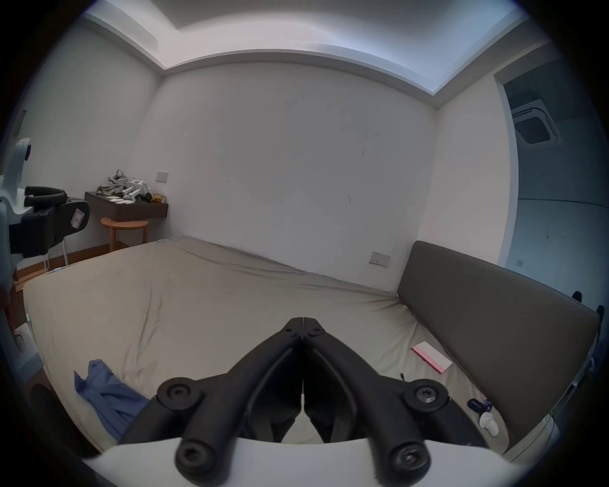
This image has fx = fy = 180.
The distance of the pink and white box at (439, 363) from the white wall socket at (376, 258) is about 0.95 m.
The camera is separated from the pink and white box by 0.55 m.
